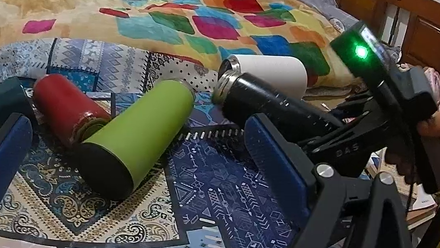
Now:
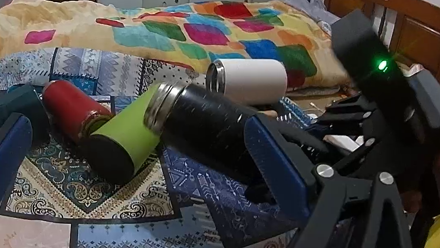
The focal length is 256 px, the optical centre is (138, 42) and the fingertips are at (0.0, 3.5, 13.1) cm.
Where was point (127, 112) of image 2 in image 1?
[129, 113]
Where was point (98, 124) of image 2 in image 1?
[93, 128]
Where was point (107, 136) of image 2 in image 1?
[100, 144]
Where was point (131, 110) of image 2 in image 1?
[133, 111]
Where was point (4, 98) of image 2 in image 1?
out of view
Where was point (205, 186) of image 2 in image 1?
[216, 204]
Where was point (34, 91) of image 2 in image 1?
[21, 86]
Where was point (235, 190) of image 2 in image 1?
[251, 209]
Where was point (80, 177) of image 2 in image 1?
[70, 189]
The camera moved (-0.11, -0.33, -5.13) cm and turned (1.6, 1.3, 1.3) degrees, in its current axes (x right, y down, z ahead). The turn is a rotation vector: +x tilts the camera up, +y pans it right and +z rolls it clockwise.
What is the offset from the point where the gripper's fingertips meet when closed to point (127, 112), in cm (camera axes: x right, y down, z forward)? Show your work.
Match in image 1: (129, 113)
Lens distortion: small
Without the rotation = (129, 113) rotated by (-1.6, -1.3, -1.3) degrees = (125, 121)
Disparity in y = 121 − 112 = 9 px, too small to triangulate
Depth by eye ≈ 30.1 cm
Right of the camera ≈ -1.4 cm
Down from the camera ≈ 8.4 cm
Offset = (right, down, depth) − fingertips = (-1.4, 8.4, 30.1) − (0.0, 3.5, 13.1) = (-1.4, 4.9, 17.0) cm
Is that point where the fingertips would close? no
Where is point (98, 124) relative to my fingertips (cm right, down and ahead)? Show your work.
Match in image 1: (93, 128)
Lens distortion: too large to triangulate
Depth by eye ≈ 30.0 cm
Right of the camera ≈ -4.9 cm
Down from the camera ≈ 10.0 cm
Offset = (right, down, depth) − fingertips = (-4.9, 10.0, 30.0) − (0.0, 3.5, 13.1) = (-4.9, 6.5, 16.9) cm
Is that point where the fingertips would close? no
